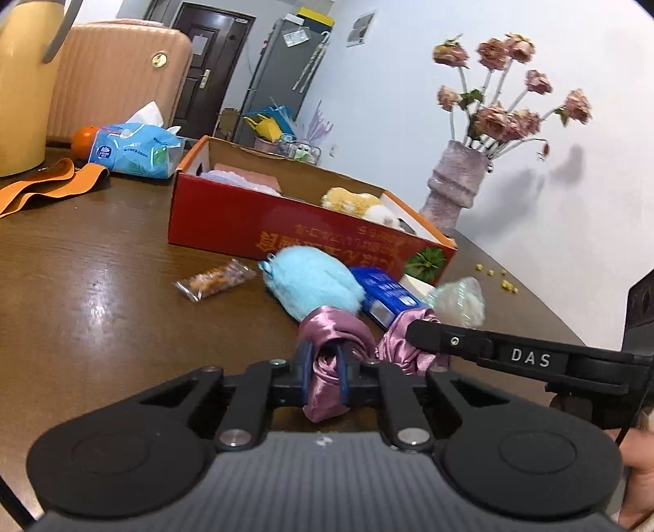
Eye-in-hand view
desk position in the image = <102, 287>
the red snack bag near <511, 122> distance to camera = not in view
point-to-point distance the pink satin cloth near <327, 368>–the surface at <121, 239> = 0.229 m
